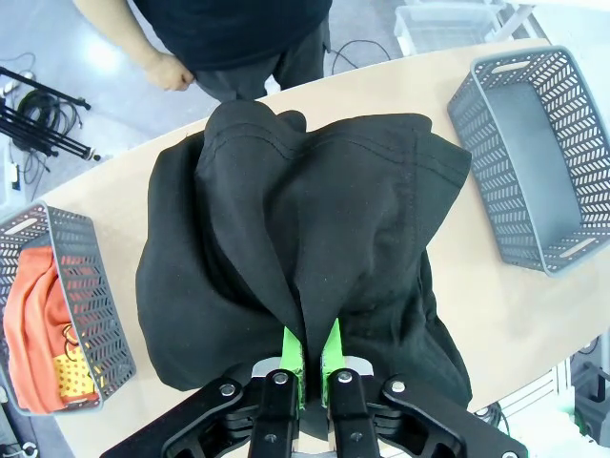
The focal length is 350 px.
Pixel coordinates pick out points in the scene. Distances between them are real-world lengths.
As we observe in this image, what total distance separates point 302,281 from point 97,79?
187.5 centimetres

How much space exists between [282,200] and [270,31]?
1.624ft

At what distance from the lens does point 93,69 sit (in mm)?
1447

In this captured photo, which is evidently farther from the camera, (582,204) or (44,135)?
(44,135)

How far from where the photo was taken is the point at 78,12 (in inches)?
58.12

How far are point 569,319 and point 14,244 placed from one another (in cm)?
102.2

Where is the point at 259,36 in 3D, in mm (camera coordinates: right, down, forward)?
(-75, -324, 512)

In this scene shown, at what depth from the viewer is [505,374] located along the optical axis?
1.560ft

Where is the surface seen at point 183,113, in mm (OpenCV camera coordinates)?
(-542, -523, 1418)

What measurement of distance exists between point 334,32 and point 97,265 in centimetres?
144.6

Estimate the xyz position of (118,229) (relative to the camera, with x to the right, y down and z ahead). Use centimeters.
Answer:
(-30.0, -0.1, 50.0)

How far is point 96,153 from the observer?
1420 millimetres

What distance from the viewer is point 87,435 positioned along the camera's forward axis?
1.593 feet

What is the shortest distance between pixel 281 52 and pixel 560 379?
3.176 ft

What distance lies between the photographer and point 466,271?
484 millimetres

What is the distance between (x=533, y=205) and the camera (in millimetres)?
484

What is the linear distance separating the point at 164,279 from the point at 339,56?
1.535 m

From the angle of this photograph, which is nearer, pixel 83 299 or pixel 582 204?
pixel 83 299

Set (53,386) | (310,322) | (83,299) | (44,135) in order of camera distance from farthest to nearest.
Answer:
1. (44,135)
2. (83,299)
3. (53,386)
4. (310,322)

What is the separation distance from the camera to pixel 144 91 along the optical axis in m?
1.429

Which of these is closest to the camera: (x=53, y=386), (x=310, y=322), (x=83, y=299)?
(x=310, y=322)

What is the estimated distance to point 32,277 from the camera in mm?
418

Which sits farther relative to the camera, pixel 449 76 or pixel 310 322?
pixel 449 76
